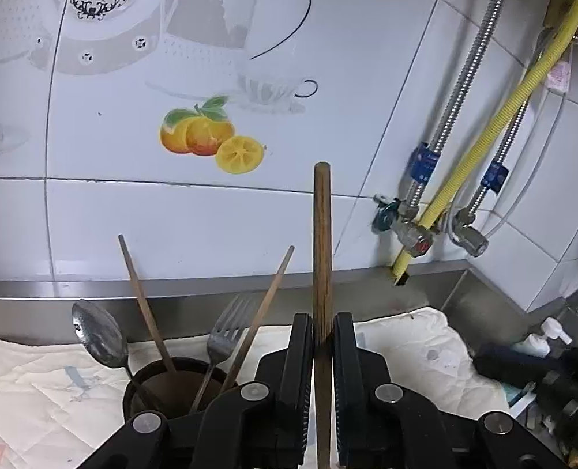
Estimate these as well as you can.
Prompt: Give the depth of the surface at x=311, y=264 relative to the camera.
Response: 0.455 m

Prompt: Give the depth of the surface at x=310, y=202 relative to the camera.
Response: 0.388 m

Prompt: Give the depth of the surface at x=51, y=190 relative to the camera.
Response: 0.257 m

